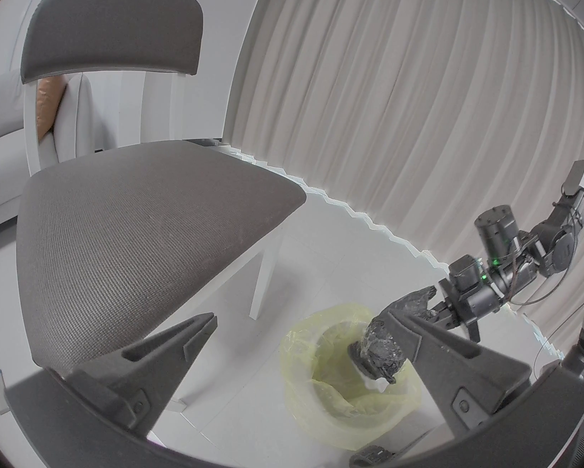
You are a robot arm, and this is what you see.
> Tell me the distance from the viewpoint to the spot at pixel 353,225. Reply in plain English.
Along the camera's viewing axis, the spot at pixel 353,225 is 1283 millimeters out.
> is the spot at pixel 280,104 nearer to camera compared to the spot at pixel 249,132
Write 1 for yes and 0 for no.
1
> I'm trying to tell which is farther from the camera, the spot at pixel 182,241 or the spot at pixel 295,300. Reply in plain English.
Looking at the spot at pixel 182,241 and the spot at pixel 295,300, the one further back is the spot at pixel 295,300.
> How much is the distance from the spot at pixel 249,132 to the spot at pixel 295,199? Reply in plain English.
A straight line from the spot at pixel 249,132 to the spot at pixel 295,199 would be 1756 millimeters long.
